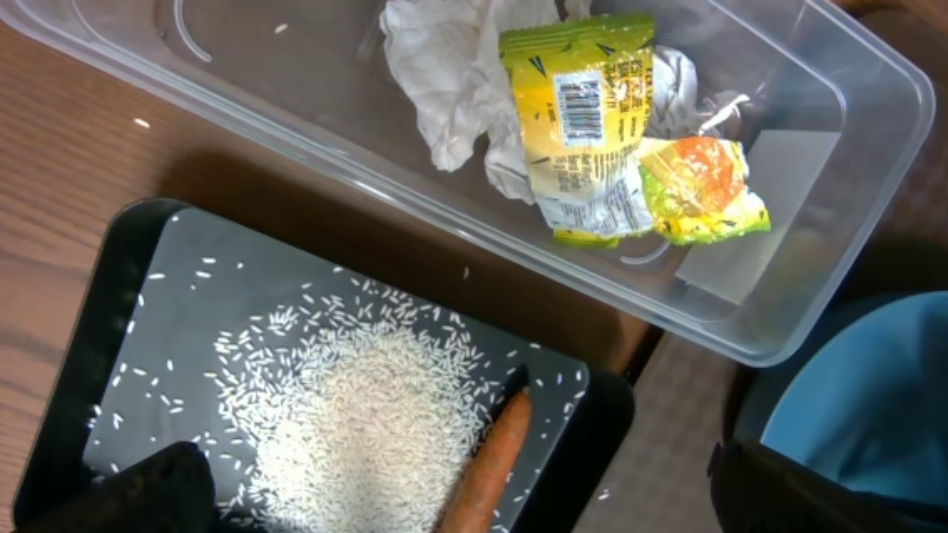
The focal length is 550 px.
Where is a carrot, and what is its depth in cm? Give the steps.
Location: (470, 512)
Endpoints: (463, 476), (502, 491)
Span in the image = sqrt((502 - 463)^2 + (491 - 476)^2) = 42 px
Physical span: about 2.4 cm
Distance from the camera = focal length * physical span / span in the image = 550 * 2.4 / 42 = 31.4 cm
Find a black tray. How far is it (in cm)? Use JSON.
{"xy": [164, 233], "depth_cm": 26.6}
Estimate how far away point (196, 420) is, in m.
0.292
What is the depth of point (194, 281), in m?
0.274
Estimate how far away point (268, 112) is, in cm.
26.1
